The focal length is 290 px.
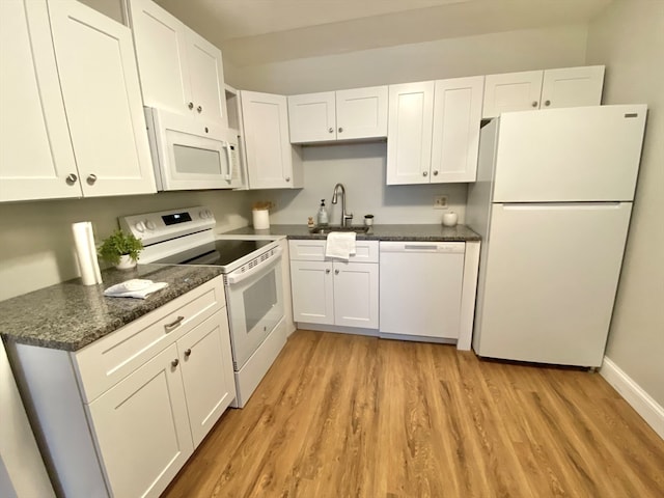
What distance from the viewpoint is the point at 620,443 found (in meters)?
1.47

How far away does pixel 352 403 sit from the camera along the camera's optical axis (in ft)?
5.88

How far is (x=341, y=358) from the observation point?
2.25 metres

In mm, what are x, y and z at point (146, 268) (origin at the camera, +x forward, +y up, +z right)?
(1569, -105, -1010)

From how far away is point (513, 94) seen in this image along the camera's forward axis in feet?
6.88

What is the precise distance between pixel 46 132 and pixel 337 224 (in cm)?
216

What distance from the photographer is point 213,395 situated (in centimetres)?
151

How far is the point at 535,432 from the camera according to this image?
1.55 metres

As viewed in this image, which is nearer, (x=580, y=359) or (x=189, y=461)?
(x=189, y=461)

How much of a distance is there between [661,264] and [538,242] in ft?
1.80

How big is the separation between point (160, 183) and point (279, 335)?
1.39 metres

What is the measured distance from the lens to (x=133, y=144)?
4.46 ft

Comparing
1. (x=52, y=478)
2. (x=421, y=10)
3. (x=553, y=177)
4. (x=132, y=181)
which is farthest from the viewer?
(x=421, y=10)

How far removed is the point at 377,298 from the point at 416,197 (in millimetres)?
1021

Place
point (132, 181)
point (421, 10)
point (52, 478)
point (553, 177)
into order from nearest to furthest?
point (52, 478)
point (132, 181)
point (553, 177)
point (421, 10)

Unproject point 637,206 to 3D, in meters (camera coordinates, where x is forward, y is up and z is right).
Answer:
(1.70, 0.25, 1.81)

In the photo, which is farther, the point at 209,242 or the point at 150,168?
the point at 209,242

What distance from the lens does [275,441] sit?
1.54 m

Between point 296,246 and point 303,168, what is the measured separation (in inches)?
34.9

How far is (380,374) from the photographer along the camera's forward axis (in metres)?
2.05

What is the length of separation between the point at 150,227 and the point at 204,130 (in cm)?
68

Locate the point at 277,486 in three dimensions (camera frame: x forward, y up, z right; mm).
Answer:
(1315, -1084, -249)
